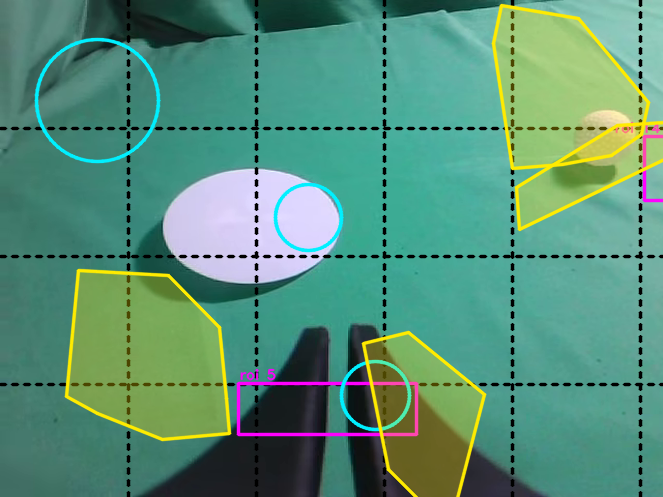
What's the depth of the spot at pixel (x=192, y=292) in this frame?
31.1 centimeters

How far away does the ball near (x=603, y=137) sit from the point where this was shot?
35.2 centimeters

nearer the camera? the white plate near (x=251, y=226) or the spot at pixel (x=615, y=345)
the spot at pixel (x=615, y=345)

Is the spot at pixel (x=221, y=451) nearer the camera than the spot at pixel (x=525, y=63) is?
yes

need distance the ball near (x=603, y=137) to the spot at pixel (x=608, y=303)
13.2 centimeters

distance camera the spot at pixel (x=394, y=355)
26.4 centimeters

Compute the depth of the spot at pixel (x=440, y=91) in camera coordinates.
49.5 centimeters

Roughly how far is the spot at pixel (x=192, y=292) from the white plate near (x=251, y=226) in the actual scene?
6.2 centimeters

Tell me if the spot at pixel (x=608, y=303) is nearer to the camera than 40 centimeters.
yes

